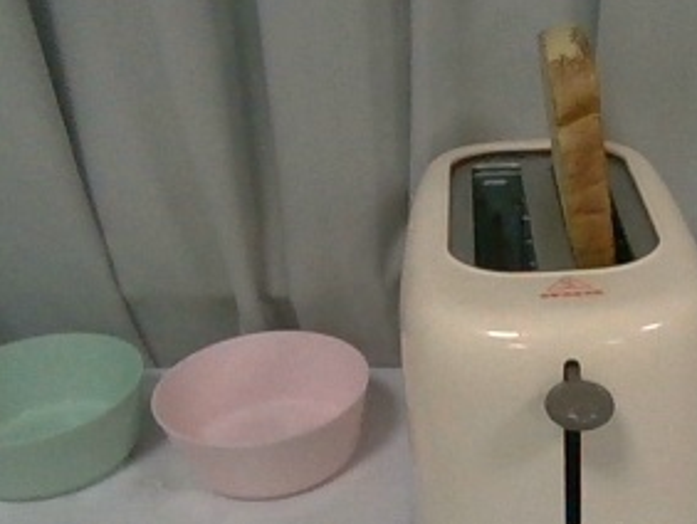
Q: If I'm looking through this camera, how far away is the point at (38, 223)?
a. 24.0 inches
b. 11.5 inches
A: a
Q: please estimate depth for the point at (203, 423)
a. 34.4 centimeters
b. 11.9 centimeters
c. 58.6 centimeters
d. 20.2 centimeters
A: c
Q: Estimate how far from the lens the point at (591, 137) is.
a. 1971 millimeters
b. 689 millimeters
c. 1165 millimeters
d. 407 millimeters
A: d
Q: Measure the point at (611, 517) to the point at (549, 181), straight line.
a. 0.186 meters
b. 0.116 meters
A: a
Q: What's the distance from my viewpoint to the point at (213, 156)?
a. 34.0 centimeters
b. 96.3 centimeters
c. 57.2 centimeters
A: c
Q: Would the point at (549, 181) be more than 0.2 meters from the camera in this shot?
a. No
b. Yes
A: b
